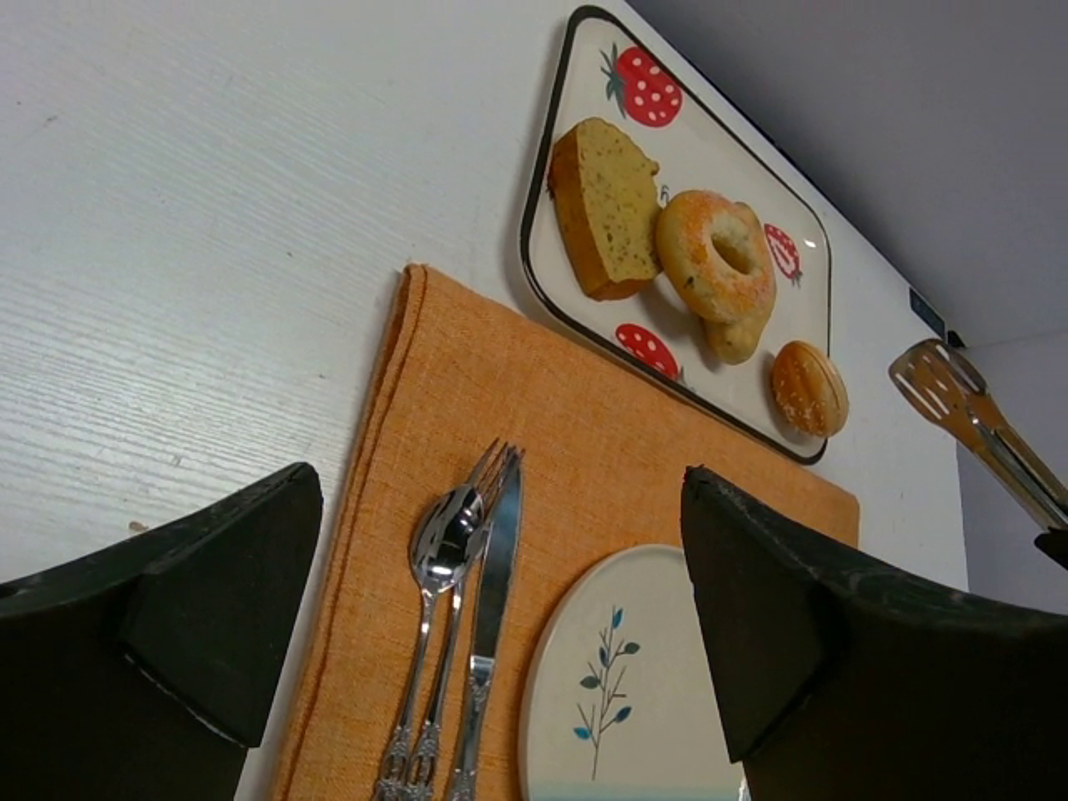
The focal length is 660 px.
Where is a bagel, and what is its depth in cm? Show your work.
Location: (713, 254)
Edges: (695, 190), (734, 323)
Size in the image = √((734 - 695)² + (323 - 190)²) = 139 px
Actual size ≈ 9.4 cm
Depth = focal length × actual size / size in the image = 660 × 9.4 / 139 = 44.6 cm
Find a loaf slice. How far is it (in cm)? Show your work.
Location: (603, 184)
Edges: (601, 120), (608, 298)
Size in the image = √((608 - 601)² + (298 - 120)²) = 178 px
Actual size ≈ 12.0 cm
Depth = focal length × actual size / size in the image = 660 × 12.0 / 178 = 44.5 cm
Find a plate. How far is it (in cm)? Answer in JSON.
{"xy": [698, 154], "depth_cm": 55.3}
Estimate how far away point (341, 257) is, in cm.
33.0
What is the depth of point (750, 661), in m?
0.104
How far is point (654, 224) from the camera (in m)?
0.456
